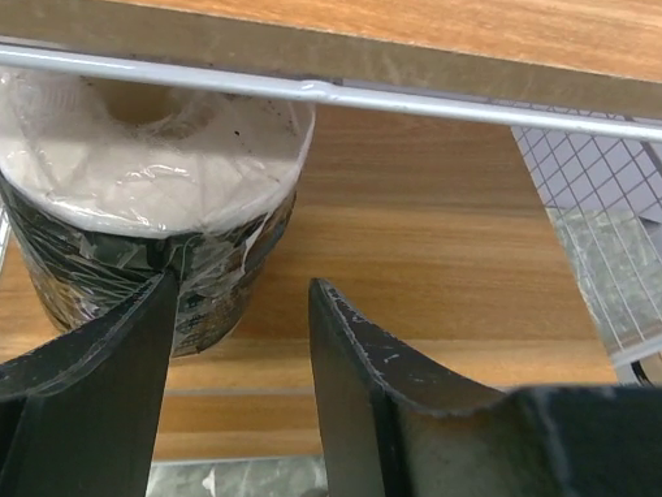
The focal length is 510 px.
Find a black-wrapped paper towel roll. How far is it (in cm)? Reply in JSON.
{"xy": [128, 182], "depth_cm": 12.5}
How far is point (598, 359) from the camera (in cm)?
24.9
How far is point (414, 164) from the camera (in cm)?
29.7
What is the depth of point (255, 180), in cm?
13.3
